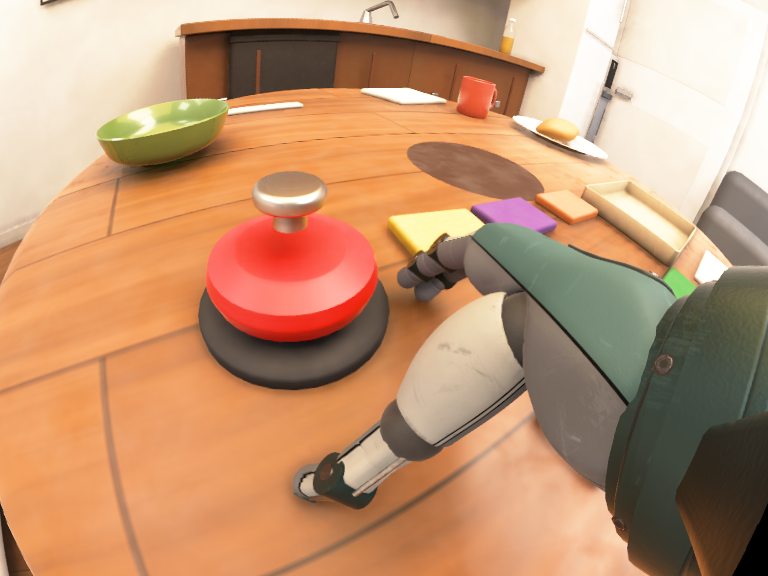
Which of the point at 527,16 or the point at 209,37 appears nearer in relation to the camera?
the point at 209,37

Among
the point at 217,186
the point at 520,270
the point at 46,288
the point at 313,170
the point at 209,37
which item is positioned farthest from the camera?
the point at 209,37

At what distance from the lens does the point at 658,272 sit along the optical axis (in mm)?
319

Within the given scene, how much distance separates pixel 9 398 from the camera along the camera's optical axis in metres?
0.109

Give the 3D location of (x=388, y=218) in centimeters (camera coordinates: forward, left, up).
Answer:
(30.0, -0.4, 6.1)

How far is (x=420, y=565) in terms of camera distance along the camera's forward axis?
0.352ft

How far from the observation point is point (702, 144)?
1.420 metres

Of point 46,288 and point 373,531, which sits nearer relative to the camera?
point 373,531

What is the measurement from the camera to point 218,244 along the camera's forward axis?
174mm

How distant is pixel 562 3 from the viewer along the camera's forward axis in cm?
134.8

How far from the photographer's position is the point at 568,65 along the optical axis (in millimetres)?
1521

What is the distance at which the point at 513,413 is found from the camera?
0.553ft

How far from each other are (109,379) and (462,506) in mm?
191

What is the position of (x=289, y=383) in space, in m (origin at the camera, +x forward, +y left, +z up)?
(0.159, 0.046, -0.046)

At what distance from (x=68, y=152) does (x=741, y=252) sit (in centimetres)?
330.1

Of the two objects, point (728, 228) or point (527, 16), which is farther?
point (527, 16)

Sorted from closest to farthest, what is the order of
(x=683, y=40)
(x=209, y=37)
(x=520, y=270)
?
(x=520, y=270), (x=209, y=37), (x=683, y=40)

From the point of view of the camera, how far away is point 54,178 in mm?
1236

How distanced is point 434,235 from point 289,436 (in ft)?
0.602

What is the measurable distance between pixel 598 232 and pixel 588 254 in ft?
1.141

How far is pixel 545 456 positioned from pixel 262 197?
0.186 m

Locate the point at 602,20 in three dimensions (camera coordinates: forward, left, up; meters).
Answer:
(1.332, -1.313, 1.607)

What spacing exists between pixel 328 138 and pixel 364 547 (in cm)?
46.8
